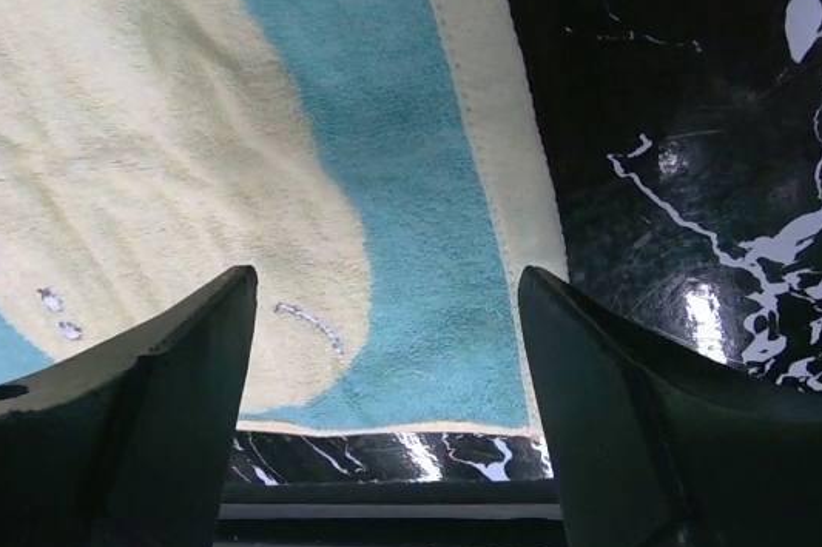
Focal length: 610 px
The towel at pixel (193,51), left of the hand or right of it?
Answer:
left
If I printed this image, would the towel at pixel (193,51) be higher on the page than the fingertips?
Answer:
yes
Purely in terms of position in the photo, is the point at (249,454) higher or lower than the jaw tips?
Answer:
lower
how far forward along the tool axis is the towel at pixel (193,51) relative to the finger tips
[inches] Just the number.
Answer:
2.1
